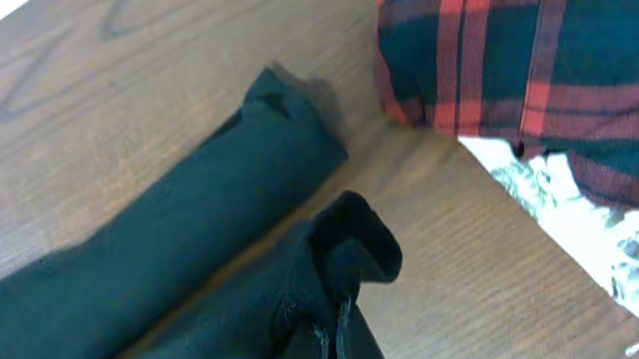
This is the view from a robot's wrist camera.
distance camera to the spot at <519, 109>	0.221 m
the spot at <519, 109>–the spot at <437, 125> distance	0.046 m
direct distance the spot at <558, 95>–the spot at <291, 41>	0.197 m
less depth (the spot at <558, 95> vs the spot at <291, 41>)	the spot at <558, 95>
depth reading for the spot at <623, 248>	0.211 m
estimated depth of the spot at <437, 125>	0.246 m
